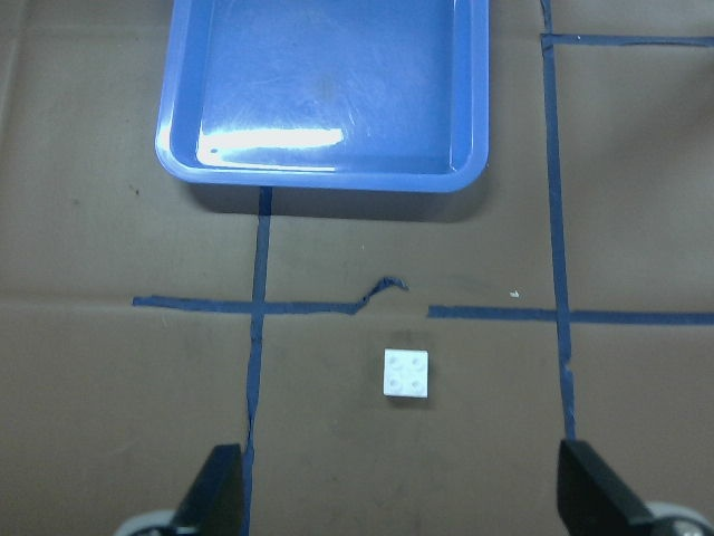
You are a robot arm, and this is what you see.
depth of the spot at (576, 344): 40 centimeters
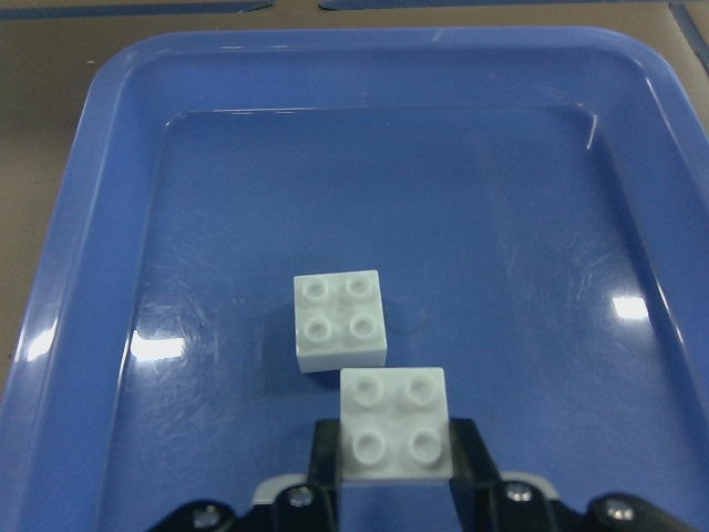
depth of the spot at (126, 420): 19 centimeters
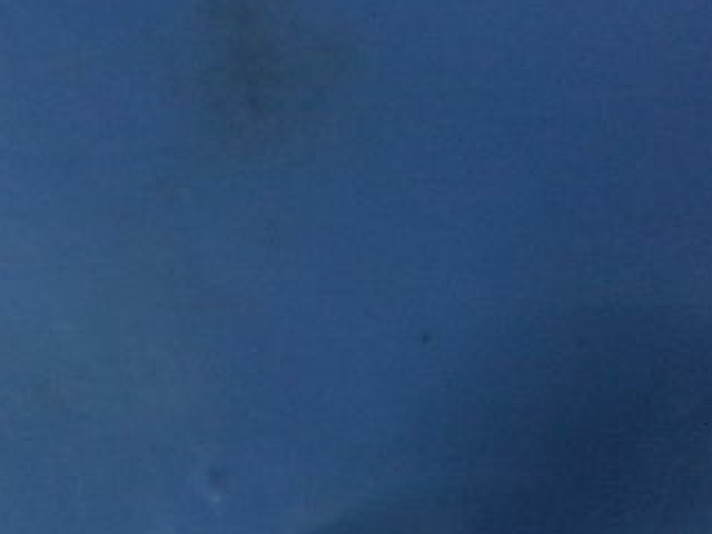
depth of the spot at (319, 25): 16 centimeters
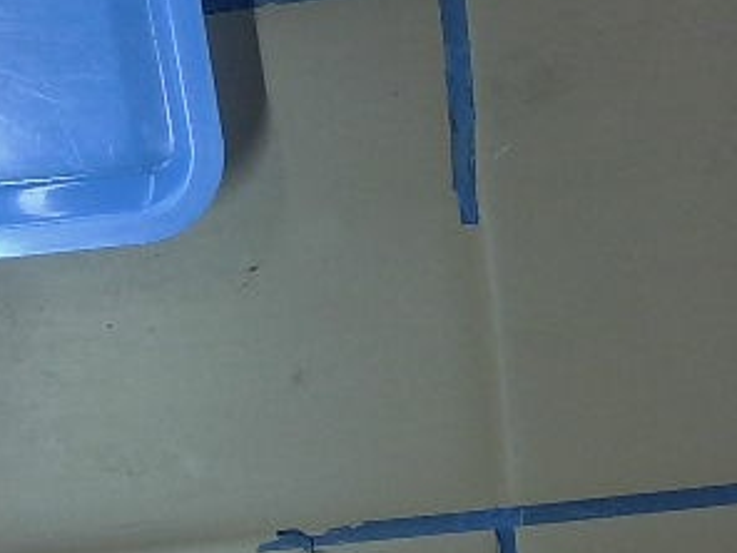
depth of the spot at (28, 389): 51 centimeters
